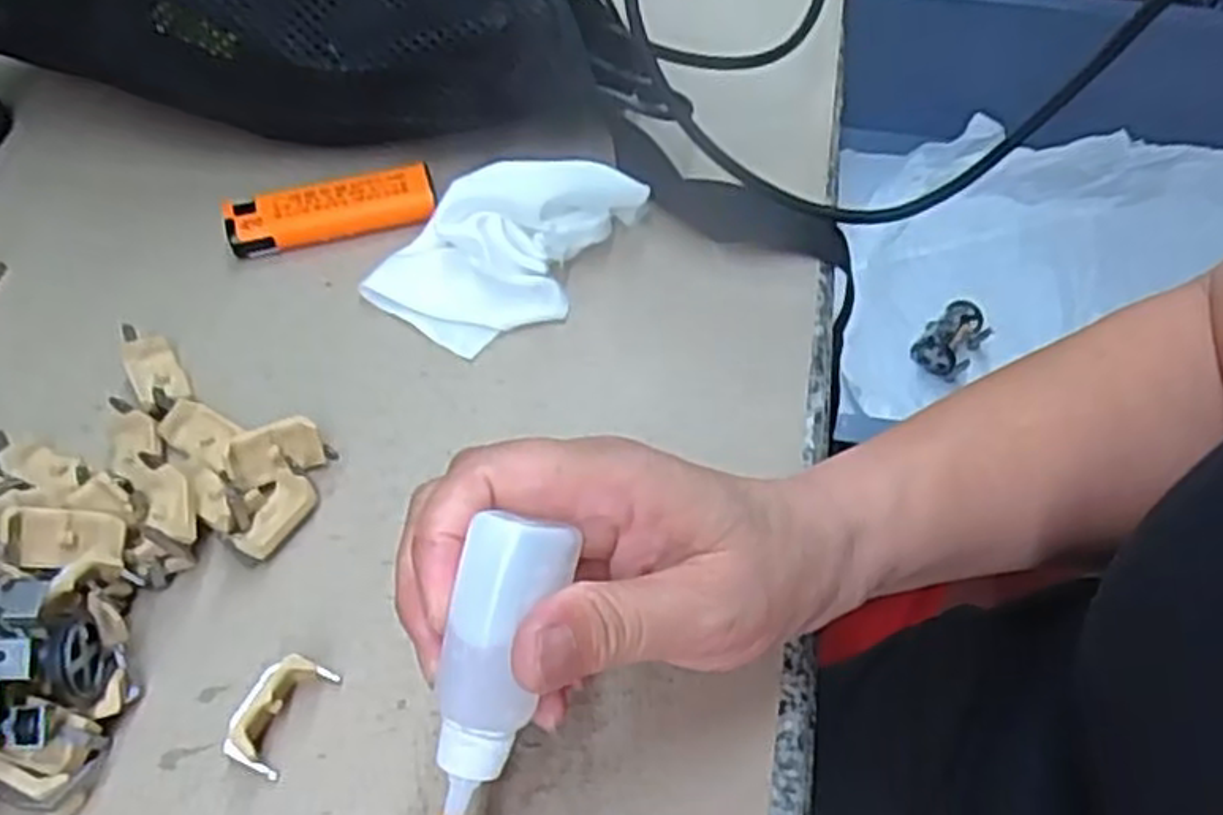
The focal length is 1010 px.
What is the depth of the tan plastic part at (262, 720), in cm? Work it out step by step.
Edge pixels: (312, 660), (241, 768)
Actual size ~ 3.8 cm
Apparent size = sqrt((312 - 241)**2 + (768 - 660)**2) = 129 px
Distance = focal length * actual size / apparent size = 1010 * 3.8 / 129 = 29.8 cm
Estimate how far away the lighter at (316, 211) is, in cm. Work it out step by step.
Edge pixels: (225, 232), (435, 190)
Actual size ~ 8.6 cm
Apparent size = sqrt((435 - 225)**2 + (232 - 190)**2) = 214 px
Distance = focal length * actual size / apparent size = 1010 * 8.6 / 214 = 40.6 cm
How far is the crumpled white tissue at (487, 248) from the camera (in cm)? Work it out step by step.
Edge pixels: (592, 161), (428, 341)
Actual size ~ 9.2 cm
Apparent size = sqrt((592 - 428)**2 + (341 - 161)**2) = 244 px
Distance = focal length * actual size / apparent size = 1010 * 9.2 / 244 = 38.1 cm
